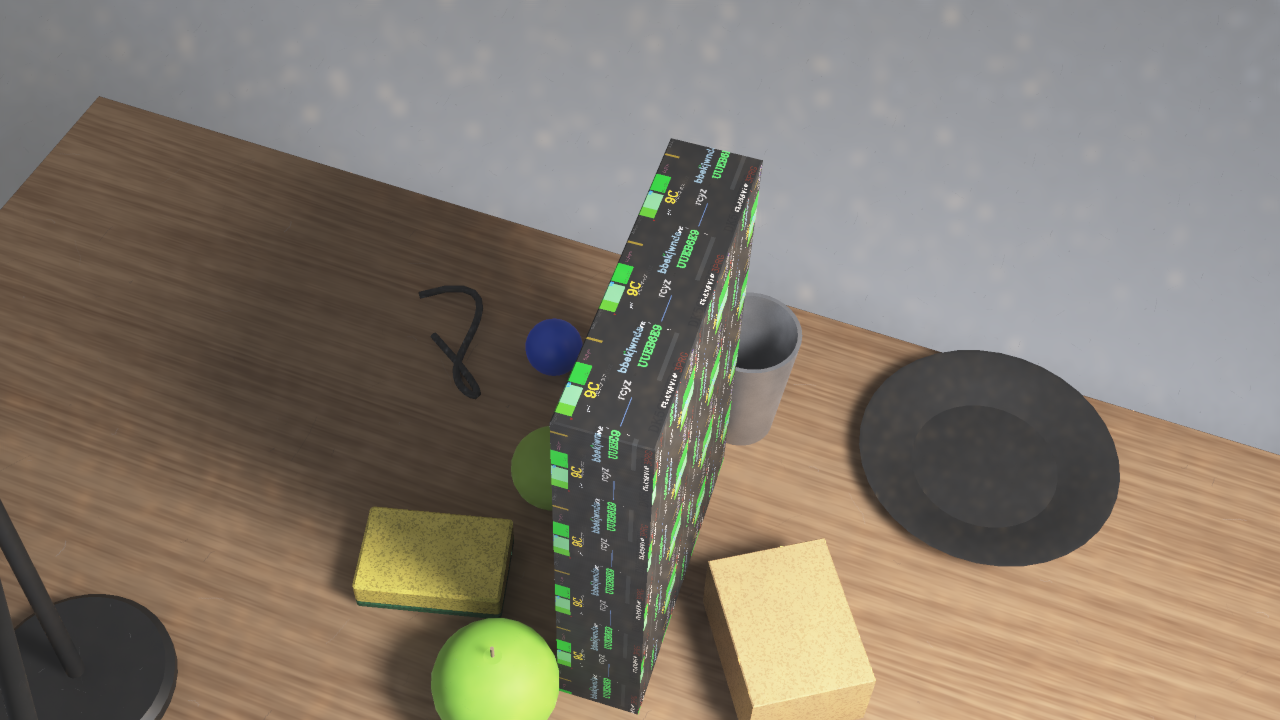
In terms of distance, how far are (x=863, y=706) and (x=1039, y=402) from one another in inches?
11.52

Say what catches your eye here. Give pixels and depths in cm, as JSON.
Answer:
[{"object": "box", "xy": [648, 421], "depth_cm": 75.0}]

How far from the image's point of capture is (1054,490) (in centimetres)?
109.4

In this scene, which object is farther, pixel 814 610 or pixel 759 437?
pixel 759 437

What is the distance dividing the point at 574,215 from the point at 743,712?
1.189m

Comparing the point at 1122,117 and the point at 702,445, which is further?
the point at 1122,117

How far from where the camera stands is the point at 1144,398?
6.252ft

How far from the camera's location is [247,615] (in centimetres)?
102.0

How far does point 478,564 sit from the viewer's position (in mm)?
1019

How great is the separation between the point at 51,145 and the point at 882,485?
1487 mm

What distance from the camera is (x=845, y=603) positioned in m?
0.975

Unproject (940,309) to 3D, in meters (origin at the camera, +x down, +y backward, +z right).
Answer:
(-0.066, -1.984, 0.392)

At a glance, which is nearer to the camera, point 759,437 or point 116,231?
point 759,437

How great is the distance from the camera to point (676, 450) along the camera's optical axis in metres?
0.821

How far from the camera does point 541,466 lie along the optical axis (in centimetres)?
103.8

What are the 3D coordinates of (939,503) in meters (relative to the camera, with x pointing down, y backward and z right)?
(0.102, -1.085, 0.214)

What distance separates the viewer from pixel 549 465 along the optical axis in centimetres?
103.7

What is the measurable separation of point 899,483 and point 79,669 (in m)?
0.565
